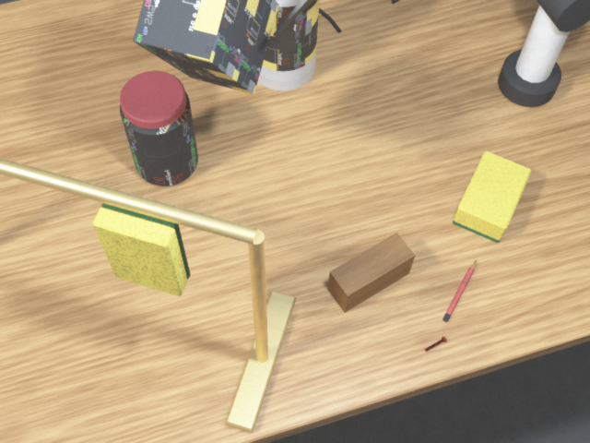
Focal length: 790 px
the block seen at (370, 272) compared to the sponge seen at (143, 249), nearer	the sponge
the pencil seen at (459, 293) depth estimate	91.1 centimeters
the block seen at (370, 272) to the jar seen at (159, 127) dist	28.3 centimeters
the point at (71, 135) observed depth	101.7 centimeters
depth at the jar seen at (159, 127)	87.6 centimeters
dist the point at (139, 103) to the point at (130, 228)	27.9 centimeters
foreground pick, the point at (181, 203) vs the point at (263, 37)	the point at (263, 37)
